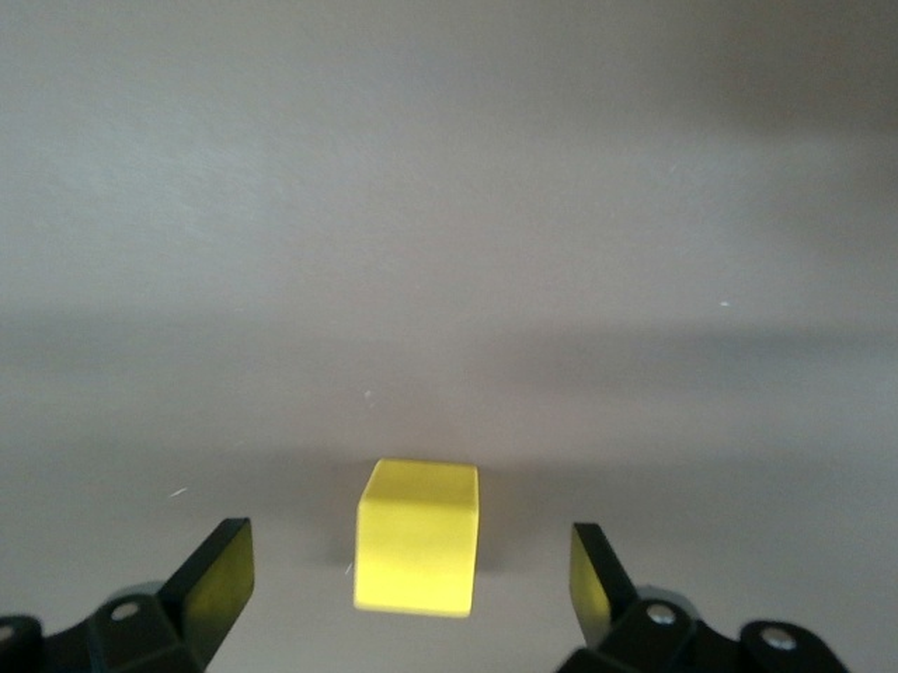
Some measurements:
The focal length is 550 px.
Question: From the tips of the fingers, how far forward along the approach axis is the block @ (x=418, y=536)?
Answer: Approximately 0.055 m.

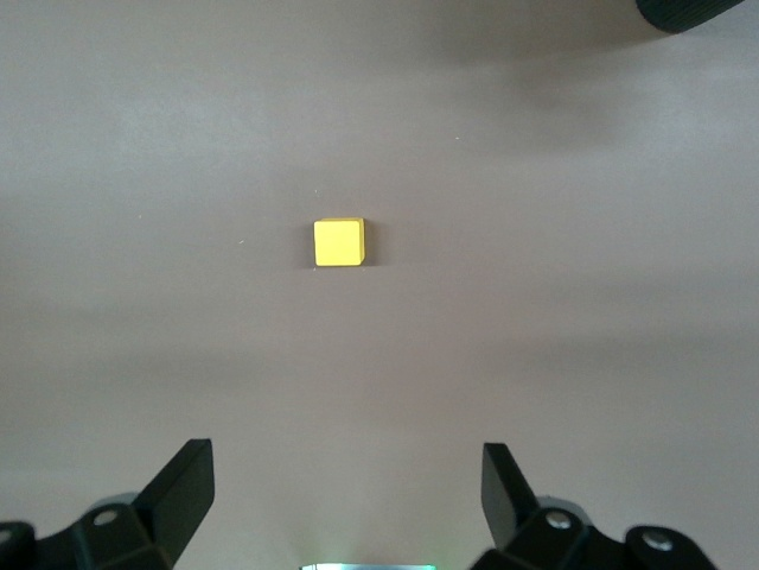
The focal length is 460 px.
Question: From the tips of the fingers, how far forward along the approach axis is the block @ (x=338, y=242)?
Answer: Approximately 0.352 m.

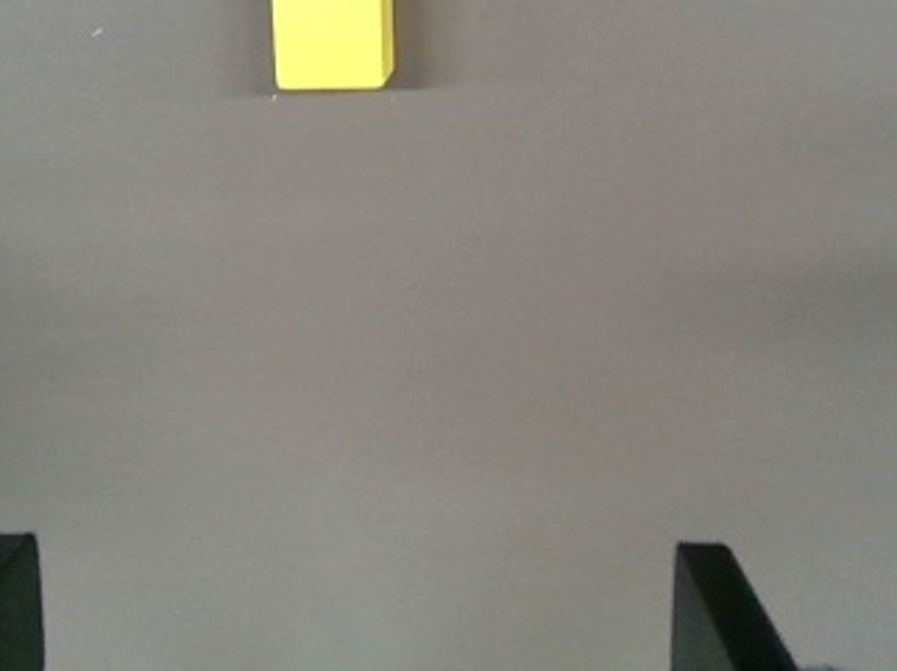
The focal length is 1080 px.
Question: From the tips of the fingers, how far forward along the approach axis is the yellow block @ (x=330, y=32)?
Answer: Approximately 0.339 m.

